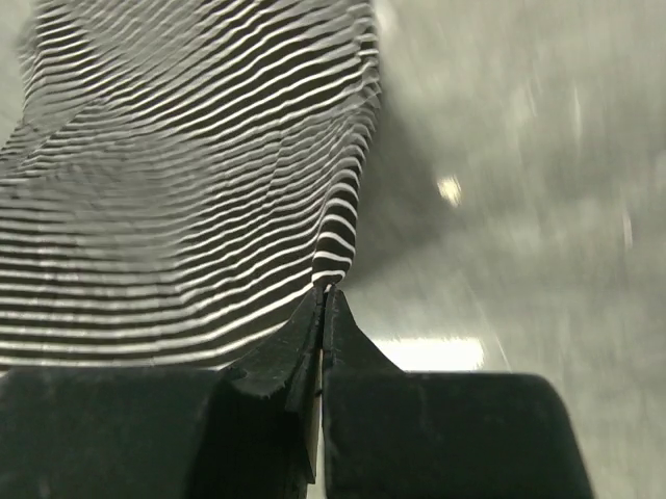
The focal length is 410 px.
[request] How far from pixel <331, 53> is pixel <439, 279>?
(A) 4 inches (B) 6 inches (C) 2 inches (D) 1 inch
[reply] (B) 6 inches
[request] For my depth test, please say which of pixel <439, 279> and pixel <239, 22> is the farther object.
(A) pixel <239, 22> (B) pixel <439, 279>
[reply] (A) pixel <239, 22>
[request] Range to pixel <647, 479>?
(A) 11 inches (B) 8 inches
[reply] (B) 8 inches
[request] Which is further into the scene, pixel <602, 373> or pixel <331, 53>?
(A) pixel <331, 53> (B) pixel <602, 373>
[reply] (A) pixel <331, 53>
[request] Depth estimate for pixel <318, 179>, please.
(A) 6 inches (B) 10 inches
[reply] (B) 10 inches
